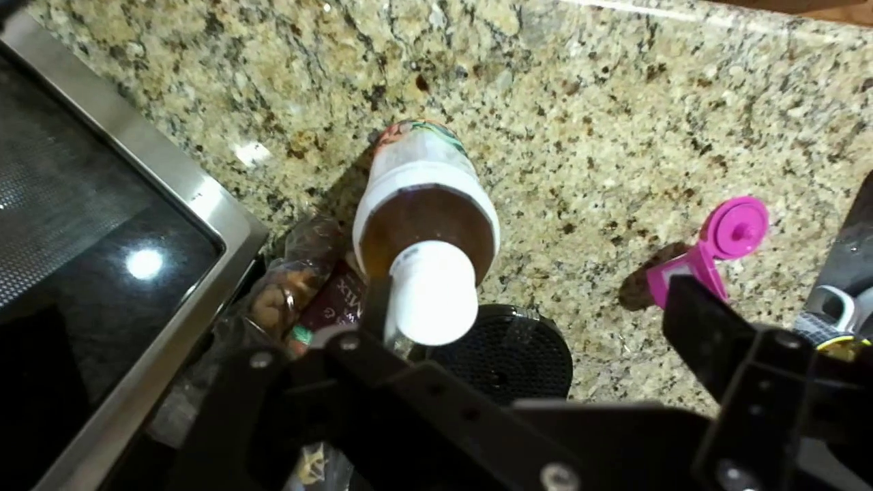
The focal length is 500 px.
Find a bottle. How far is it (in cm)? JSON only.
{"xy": [425, 230], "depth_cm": 19.4}
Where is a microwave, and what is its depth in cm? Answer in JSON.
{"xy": [131, 241], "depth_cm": 23.6}
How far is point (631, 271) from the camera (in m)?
0.408
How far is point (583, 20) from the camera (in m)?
0.329
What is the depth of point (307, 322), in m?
0.294
